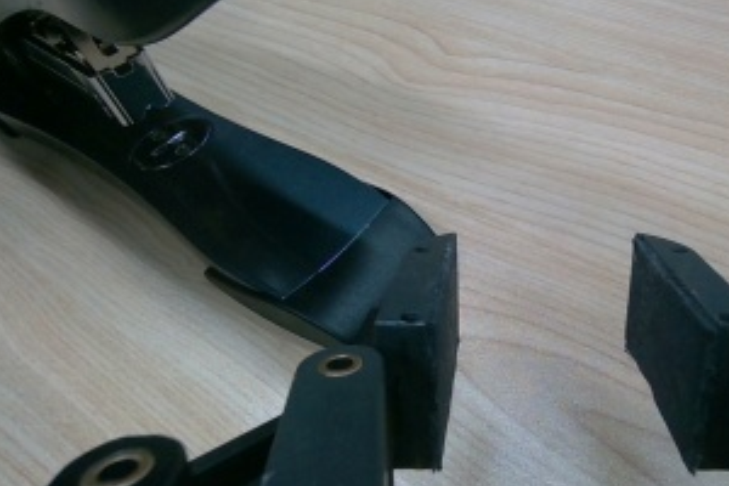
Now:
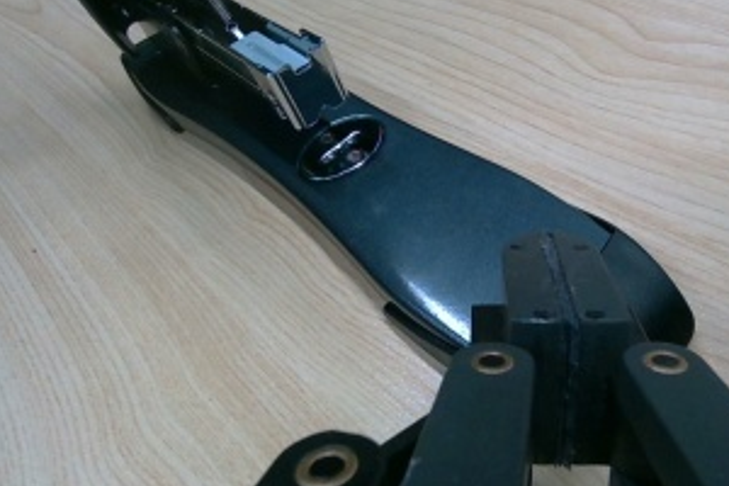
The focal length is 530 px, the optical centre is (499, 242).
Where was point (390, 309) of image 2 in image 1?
[211, 273]
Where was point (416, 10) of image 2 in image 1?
[255, 29]
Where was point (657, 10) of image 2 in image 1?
[459, 32]
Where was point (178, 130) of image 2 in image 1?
[13, 135]
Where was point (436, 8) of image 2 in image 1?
[273, 27]
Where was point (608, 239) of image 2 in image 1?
[386, 204]
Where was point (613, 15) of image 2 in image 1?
[424, 35]
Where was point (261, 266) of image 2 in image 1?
[90, 248]
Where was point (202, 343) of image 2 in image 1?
[27, 316]
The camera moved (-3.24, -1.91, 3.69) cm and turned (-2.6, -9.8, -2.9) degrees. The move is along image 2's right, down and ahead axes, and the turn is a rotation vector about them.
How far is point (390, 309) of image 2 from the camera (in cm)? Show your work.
In image 1: (211, 273)
Lens distortion: small
With the camera's turn undone = (211, 273) rotated by (2.6, 9.8, 2.9) degrees = (319, 236)
Disparity in y = 236 − 309 = -73 px
Pixels from centre = 236 − 242 = -6 px
Depth = (focal length × move down − pixels from centre × move ahead) / disparity = (530 × (-1.91) − (-6) × 3.69) / (-73) = (-1012.3 − (-22.14)) / (-73) = -990.16 / (-73) = 13.6 cm
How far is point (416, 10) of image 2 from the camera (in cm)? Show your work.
In image 1: (255, 29)
Lens distortion: small
With the camera's turn undone = (255, 29) rotated by (2.6, 9.8, 2.9) degrees = (365, 5)
Disparity in x = 365 − 416 = -51 px
Pixels from centre = 365 − 499 = -134 px
Depth = (focal length × move right − pixels from centre × move ahead) / disparity = (530 × (-3.24) − (-134) × 3.69) / (-51) = (-1717.2 − (-494.46)) / (-51) = -1222.74 / (-51) = 24.0 cm
